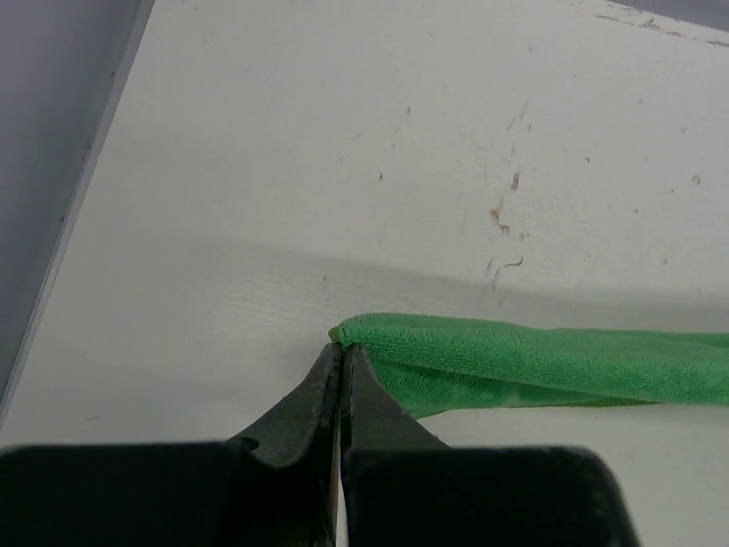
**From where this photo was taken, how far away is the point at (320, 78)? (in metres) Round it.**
Close to 0.35 m.

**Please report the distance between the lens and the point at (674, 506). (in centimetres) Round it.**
31 cm, roughly.

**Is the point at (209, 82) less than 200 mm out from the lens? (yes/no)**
No.

